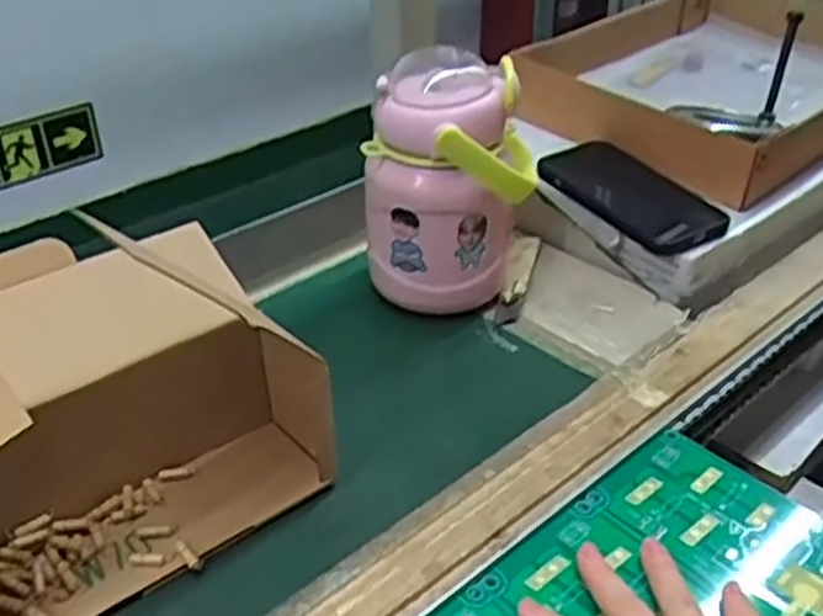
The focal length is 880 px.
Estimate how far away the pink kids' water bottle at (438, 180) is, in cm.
60.4
